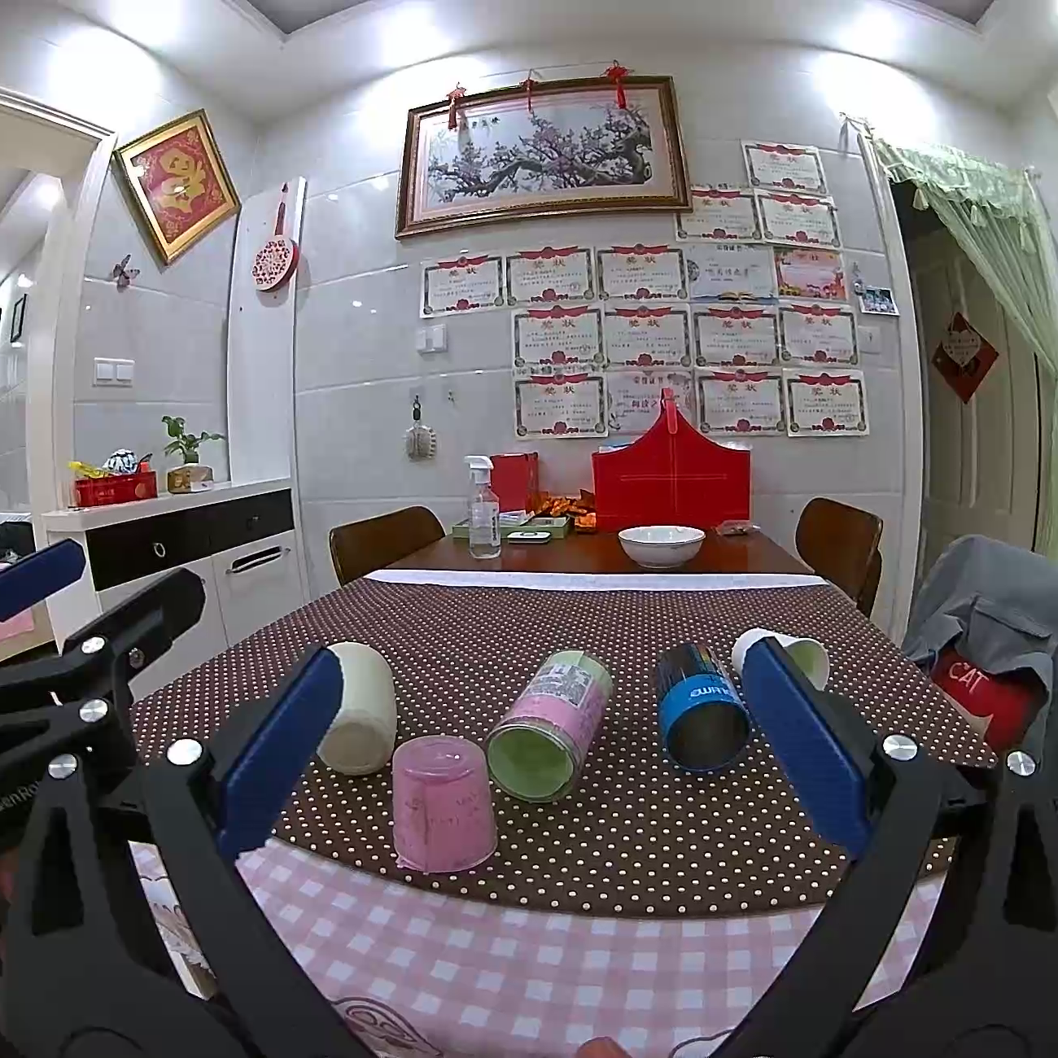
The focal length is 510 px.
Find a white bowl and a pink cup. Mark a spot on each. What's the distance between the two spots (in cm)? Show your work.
White bowl: at (654, 545), depth ≈ 89.3 cm
Pink cup: at (442, 780), depth ≈ 24.8 cm
Difference across the image ≈ 27.3 cm
Depth difference = 89.3 - 24.8 = 64.5 cm
Distance = √(difference across the image² + depth difference²) = √(27.3² + 64.5²) = 70.0 cm
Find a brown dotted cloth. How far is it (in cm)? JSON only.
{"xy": [654, 839], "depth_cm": 26.5}
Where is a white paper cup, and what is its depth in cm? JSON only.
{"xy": [356, 744], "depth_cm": 32.6}
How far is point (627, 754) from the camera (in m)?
0.367
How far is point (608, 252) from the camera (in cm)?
138.8
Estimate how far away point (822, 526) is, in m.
1.130
